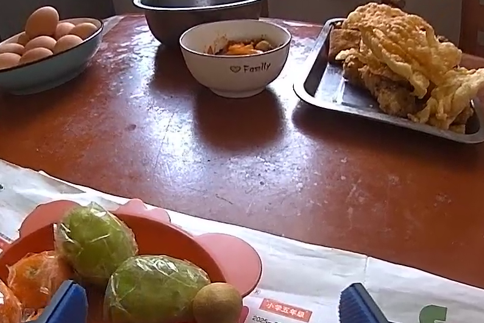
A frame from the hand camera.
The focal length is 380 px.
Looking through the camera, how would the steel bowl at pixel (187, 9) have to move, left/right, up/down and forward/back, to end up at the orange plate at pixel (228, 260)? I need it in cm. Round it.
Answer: right: 4cm, then down: 25cm, then back: 20cm
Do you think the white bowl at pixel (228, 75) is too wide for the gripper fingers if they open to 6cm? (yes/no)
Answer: yes
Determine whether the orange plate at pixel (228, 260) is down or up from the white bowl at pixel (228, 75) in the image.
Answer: down
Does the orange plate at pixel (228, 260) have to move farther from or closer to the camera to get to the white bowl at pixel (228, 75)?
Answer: farther
